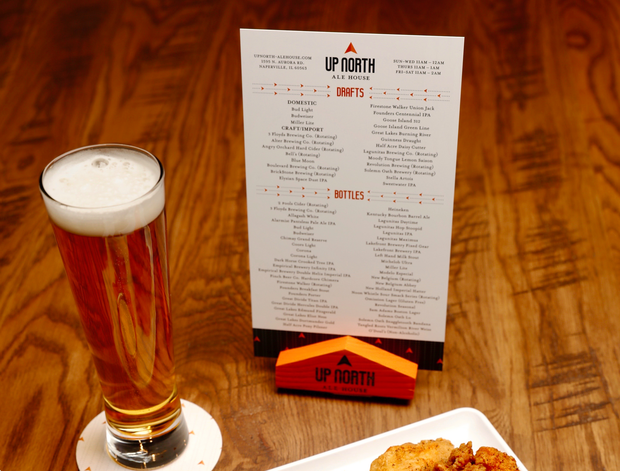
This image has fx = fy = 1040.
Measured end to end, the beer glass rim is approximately 3 inches.
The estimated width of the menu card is 5 inches.
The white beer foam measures 3 inches across.
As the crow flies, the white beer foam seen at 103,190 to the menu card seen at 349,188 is 6 inches.
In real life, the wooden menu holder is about 4 inches long.
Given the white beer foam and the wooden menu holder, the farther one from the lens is the wooden menu holder.
